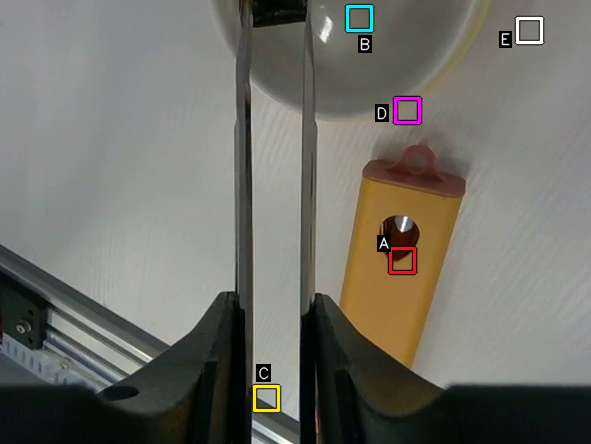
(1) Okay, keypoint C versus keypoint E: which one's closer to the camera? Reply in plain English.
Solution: Looking at keypoint C and keypoint E, what sits nearer the lens is keypoint E.
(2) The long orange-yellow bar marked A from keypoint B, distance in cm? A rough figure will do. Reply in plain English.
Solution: The segment joining the long orange-yellow bar marked A and keypoint B has a length of 12 centimeters.
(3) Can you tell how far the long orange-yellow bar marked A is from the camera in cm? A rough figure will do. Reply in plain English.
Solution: The long orange-yellow bar marked A is at a depth of 25 centimeters.
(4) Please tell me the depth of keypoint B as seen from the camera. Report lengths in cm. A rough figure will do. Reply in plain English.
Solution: The distance between the camera and keypoint B comes out to 23 centimeters.
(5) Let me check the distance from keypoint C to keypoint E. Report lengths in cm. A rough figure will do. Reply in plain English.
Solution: The estimated distance from keypoint E to keypoint C is 30 centimeters.
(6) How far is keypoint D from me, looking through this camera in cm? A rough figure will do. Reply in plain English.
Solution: Keypoint D sits 24 centimeters from the camera.
